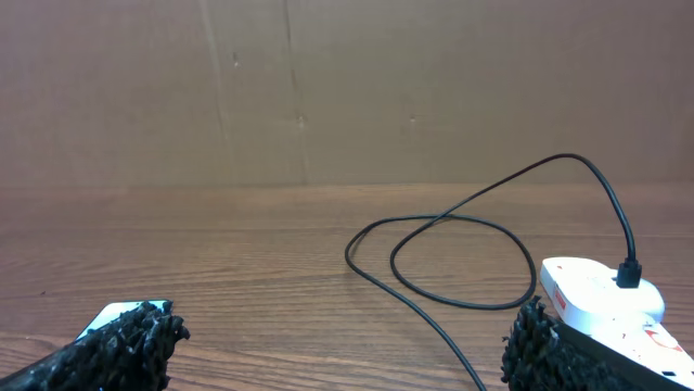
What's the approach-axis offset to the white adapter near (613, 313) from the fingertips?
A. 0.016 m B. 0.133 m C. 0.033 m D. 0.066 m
B
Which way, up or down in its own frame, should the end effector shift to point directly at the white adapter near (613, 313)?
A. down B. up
A
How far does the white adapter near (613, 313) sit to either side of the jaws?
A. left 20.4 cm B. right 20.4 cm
B
